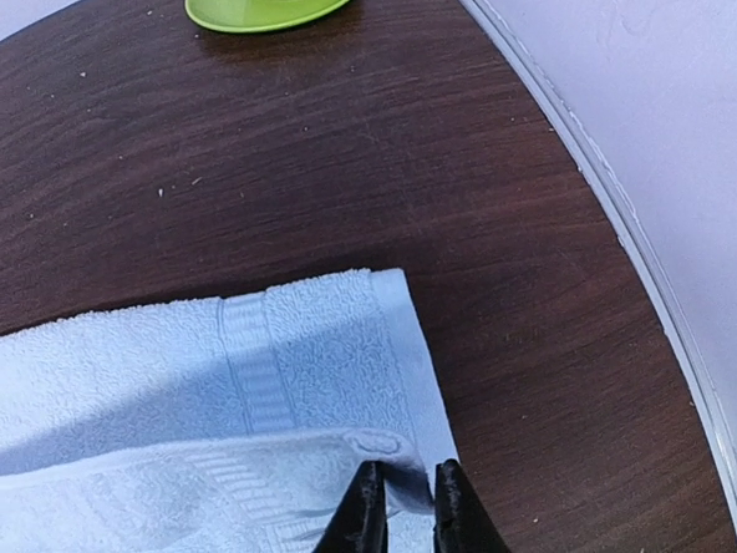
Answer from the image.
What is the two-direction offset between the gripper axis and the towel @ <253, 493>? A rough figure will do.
6 cm left / 6 cm down
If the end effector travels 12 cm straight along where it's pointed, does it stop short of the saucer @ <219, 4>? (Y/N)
Y
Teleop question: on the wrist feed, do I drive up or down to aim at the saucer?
Up
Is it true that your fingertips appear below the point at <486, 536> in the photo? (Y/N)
N
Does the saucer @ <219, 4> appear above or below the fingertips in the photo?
Above
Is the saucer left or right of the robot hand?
Left
